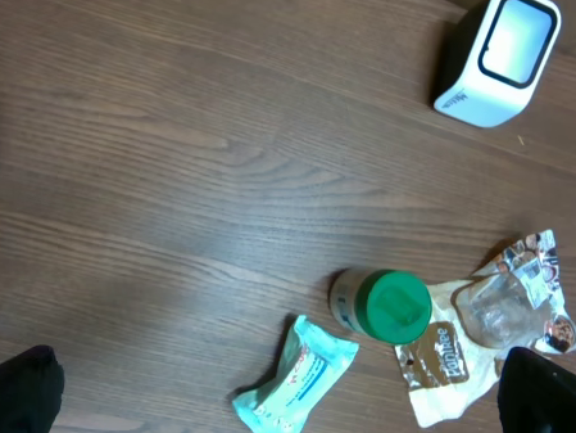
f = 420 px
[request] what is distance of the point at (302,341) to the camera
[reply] 0.401m
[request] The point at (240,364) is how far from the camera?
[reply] 0.412m
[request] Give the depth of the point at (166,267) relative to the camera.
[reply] 0.399m
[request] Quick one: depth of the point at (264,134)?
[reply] 0.442m
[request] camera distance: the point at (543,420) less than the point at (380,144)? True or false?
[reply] true
